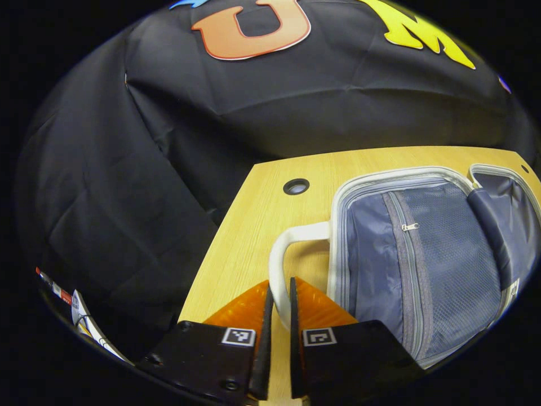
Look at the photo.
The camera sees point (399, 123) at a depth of 27 cm.
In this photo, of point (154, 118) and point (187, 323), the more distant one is point (154, 118).
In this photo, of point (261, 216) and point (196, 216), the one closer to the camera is point (261, 216).
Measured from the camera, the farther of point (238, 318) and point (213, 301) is point (213, 301).
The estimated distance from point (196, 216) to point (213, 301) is 39 cm.
